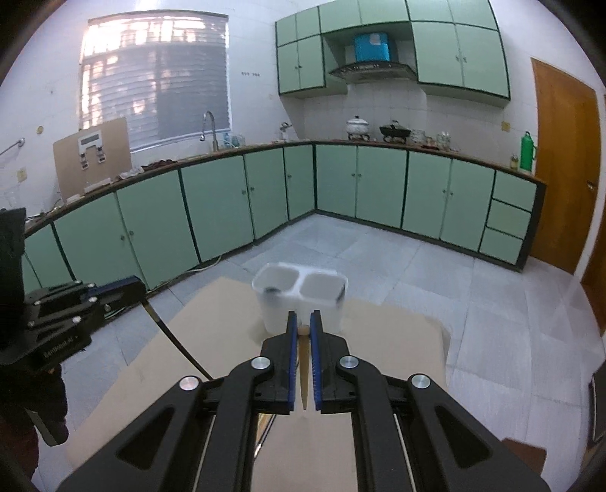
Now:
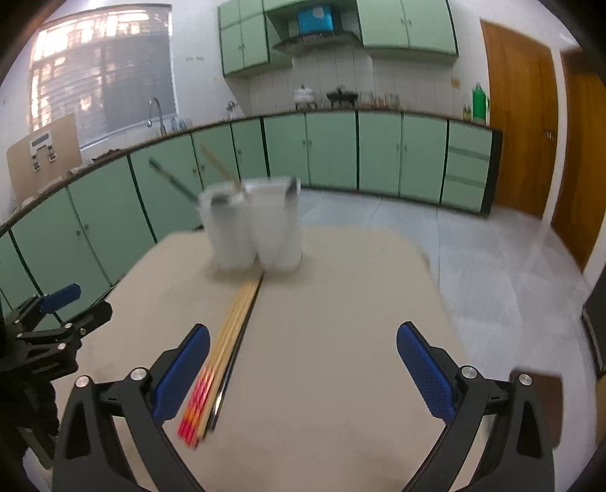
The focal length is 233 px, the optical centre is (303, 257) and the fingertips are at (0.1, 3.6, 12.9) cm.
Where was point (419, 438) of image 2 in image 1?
out of view
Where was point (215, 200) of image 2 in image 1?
[269, 290]
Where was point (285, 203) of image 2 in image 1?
[336, 305]
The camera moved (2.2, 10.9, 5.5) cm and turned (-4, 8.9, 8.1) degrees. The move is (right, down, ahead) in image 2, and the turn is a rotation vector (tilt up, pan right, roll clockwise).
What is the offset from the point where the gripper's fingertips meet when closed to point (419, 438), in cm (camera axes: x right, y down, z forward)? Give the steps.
In image 1: out of view, so can't triangulate
Depth ≈ 13.9 cm
Right of the camera ≈ 10.4 cm
Down from the camera ≈ 16.2 cm
From the fingertips = (right, down, depth) − fingertips = (10.4, 16.2, 13.9) − (0.1, 3.6, 12.9) = (10.3, 12.6, 1.0) cm
If I closed now, would that point be between the fingertips? no
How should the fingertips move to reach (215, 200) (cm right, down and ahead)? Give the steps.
In image 1: (269, 290)
Lens distortion: small
Without the rotation = (269, 290) rotated by (4, -8.9, -8.1) degrees = (235, 282)
Disparity in y = 282 − 200 = 82 px
Pixels from centre = 282 − 257 = 25 px
Depth = (focal length × move down − pixels from centre × move ahead) / disparity = (233 × 10.9 − 25 × 5.5) / 82 = (2539.7 − 137.5) / 82 = 2402.2 / 82 = 29.3 cm
Right of the camera ≈ -11.9 cm
Down from the camera ≈ -7.7 cm
From the fingertips = (right, down, depth) − fingertips = (-11.9, -7.7, 29.3) − (0.1, 3.6, 12.9) = (-12.0, -11.3, 16.4) cm
If I closed now, would that point be between the fingertips? no
